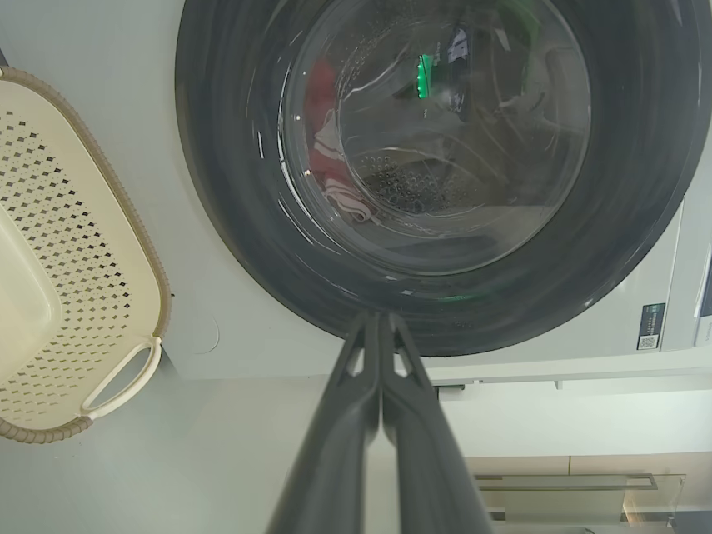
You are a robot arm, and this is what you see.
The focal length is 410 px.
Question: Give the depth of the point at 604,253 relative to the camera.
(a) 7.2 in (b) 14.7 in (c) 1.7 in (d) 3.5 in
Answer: b

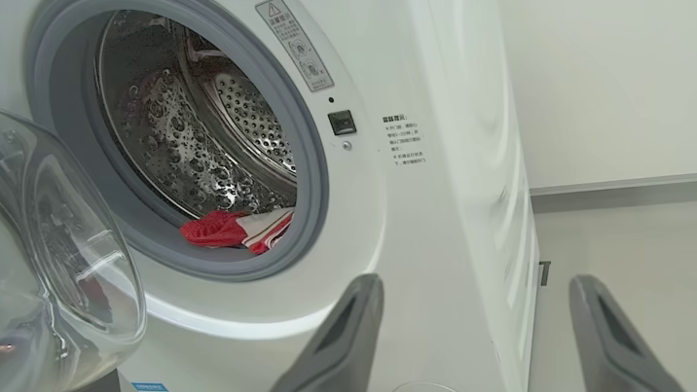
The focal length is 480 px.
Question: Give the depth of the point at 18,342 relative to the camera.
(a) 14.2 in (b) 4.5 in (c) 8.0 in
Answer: a

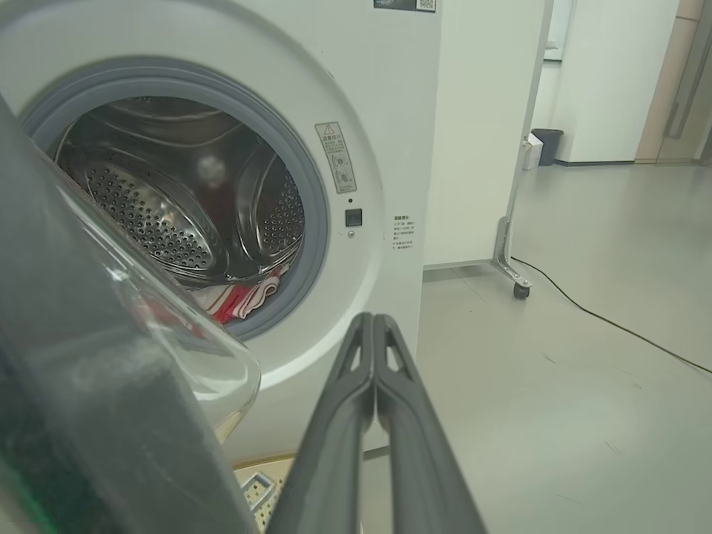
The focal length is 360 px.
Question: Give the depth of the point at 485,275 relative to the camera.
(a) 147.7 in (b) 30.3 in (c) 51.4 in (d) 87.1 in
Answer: c

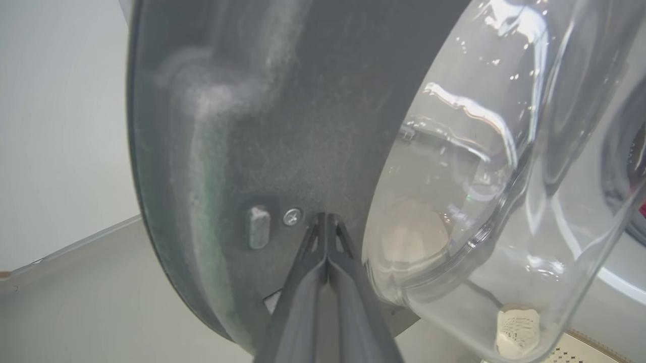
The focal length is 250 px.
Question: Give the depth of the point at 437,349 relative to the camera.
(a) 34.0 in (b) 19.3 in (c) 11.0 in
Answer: b

